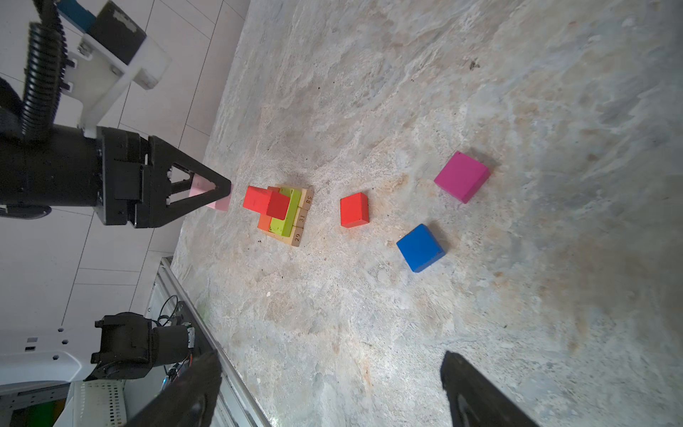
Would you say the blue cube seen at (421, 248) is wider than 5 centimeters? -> No
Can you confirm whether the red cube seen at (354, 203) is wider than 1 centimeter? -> Yes
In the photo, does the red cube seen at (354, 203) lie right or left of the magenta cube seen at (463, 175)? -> Left
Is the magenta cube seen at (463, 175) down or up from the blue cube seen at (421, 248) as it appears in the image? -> Up
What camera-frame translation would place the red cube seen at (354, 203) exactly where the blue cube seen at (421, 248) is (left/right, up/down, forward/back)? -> Right: 5.3 centimeters, down: 4.2 centimeters and back: 5.5 centimeters
